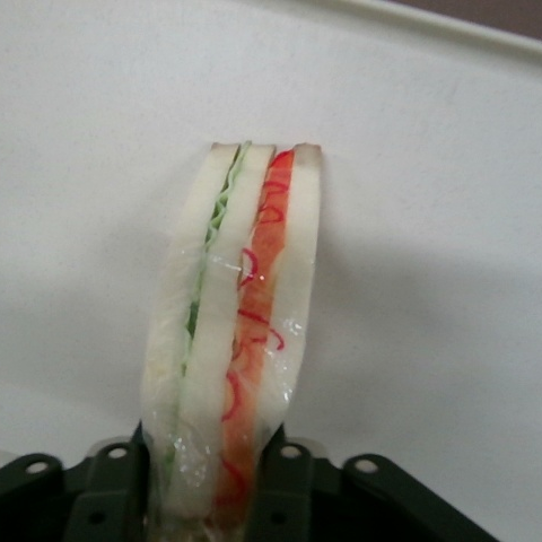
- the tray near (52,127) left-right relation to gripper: left
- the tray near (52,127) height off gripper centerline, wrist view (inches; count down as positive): -4.4
